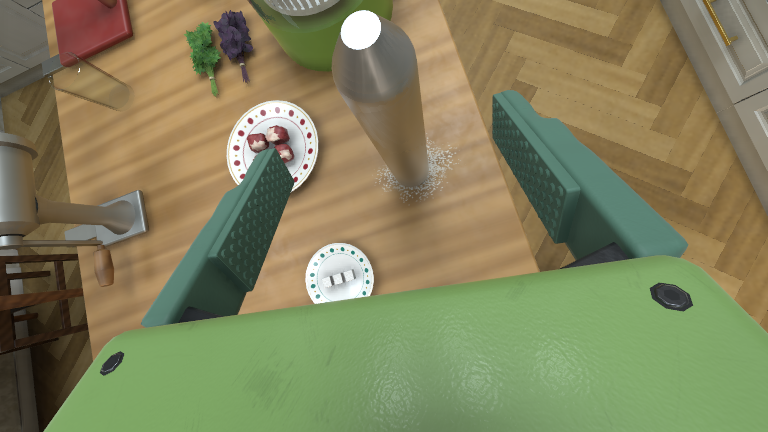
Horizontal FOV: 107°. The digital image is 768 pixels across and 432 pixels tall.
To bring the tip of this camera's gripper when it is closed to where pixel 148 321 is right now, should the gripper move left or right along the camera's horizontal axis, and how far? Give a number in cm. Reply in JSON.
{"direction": "left", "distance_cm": 6.3}

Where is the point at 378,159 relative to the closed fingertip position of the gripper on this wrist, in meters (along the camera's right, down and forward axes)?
(-0.009, -0.063, 0.359)

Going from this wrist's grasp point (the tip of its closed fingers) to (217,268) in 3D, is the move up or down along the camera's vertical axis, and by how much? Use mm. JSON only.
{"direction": "down", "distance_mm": 54}

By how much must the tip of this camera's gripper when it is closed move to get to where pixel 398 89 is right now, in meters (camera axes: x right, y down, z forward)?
(0.010, -0.047, 0.046)

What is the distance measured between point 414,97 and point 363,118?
4.2 cm

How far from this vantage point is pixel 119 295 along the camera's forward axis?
1.884 feet

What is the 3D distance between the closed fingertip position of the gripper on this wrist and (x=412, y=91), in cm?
8.5

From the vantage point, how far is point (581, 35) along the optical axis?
133.5cm

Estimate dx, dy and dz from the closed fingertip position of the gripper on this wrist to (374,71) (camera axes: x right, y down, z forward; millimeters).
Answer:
(-5, -52, 33)

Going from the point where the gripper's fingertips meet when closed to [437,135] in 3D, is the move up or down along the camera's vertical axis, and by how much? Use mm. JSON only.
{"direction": "up", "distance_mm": 101}

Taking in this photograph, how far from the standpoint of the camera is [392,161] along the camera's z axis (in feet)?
1.092

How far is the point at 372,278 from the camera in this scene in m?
0.470

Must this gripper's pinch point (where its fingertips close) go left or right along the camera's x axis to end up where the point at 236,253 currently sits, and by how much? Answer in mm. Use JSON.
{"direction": "left", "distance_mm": 52}

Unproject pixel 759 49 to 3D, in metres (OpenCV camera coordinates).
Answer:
(1.296, -0.574, 0.986)

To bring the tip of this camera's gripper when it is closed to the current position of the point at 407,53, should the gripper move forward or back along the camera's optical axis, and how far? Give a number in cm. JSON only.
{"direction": "forward", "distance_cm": 4.0}

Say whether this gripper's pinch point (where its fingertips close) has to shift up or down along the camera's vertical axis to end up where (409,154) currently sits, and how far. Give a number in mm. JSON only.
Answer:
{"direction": "up", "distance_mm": 31}

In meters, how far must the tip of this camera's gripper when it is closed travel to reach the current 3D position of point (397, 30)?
0.088

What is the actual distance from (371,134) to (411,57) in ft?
0.271

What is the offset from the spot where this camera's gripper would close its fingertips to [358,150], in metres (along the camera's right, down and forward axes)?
(-0.045, -0.081, 0.367)

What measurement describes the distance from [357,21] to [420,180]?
30.3 cm
